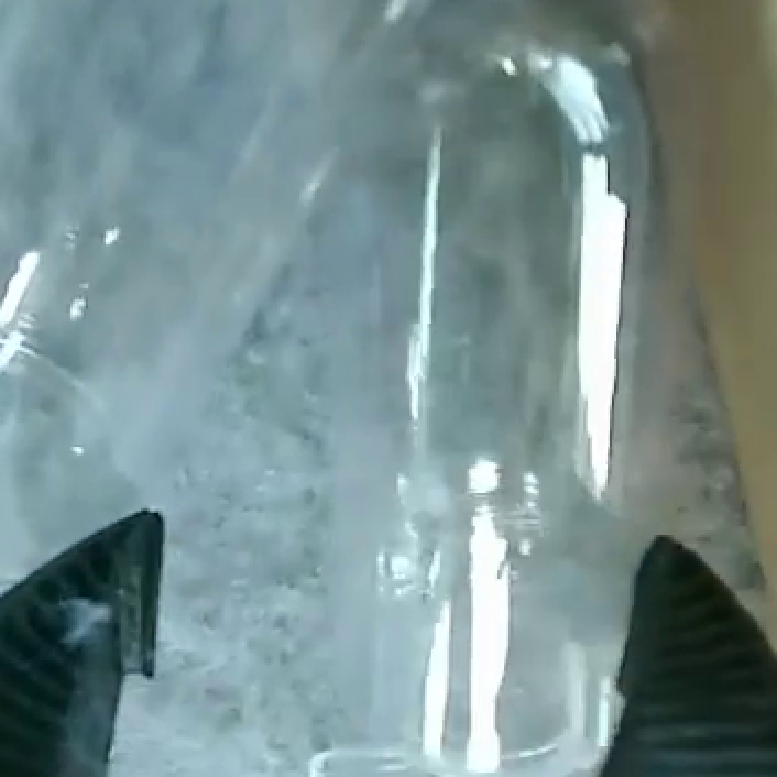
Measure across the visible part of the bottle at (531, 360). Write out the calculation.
Actual size ~ 4.2 cm
Edges: (348, 354), (641, 364)
Size in the image = sqrt((641 - 348)**2 + (364 - 354)**2) = 293 px
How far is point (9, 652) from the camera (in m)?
0.097
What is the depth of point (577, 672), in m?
0.161
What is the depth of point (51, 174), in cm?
13.1
